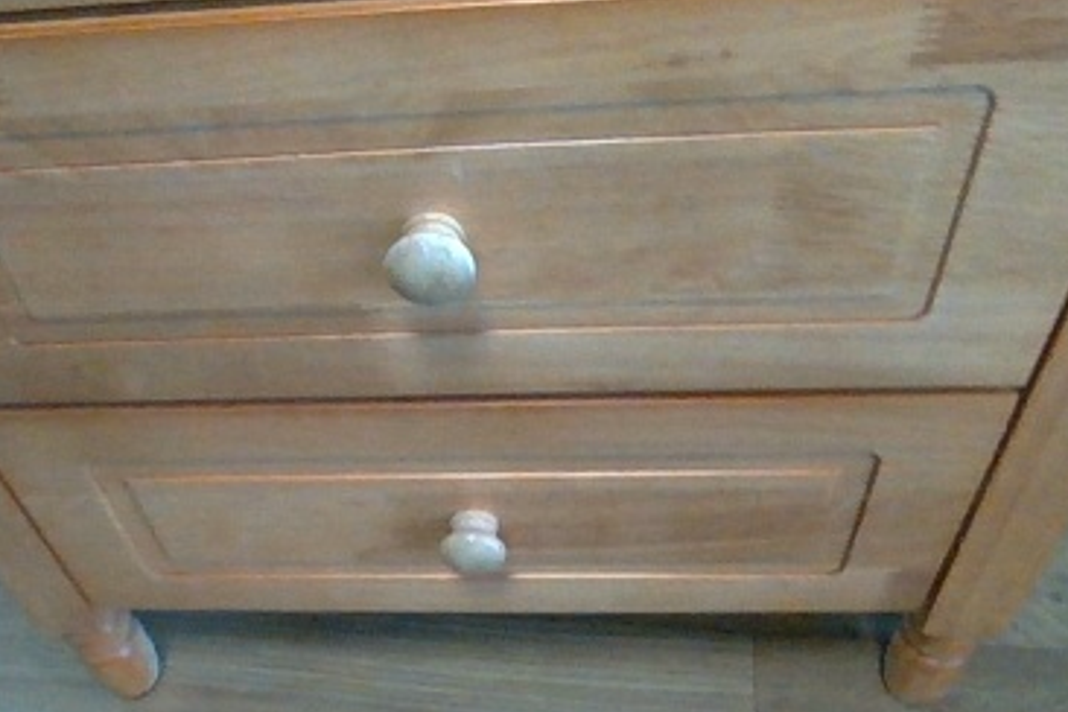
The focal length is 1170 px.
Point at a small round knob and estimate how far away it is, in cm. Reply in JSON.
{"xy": [430, 258], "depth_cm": 31.9}
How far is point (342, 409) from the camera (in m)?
0.40
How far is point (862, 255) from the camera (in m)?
0.33
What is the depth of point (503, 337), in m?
0.37
